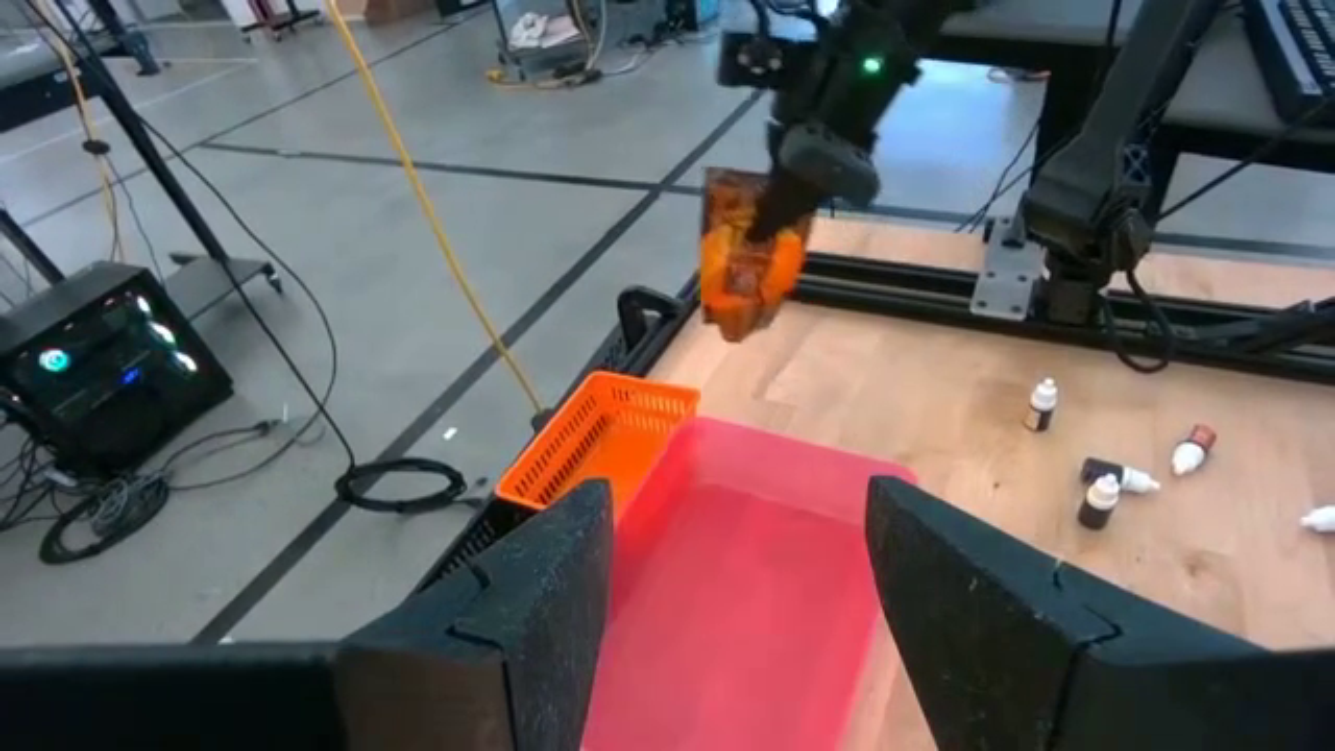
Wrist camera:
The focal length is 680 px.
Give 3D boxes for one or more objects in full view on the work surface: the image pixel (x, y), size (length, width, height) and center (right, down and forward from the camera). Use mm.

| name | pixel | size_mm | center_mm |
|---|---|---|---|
| small dropper bottle | [1100, 499] | [26, 17, 34] | [306, 93, 471] |
| small dropper bottle | [1044, 399] | [23, 18, 33] | [305, 27, 546] |

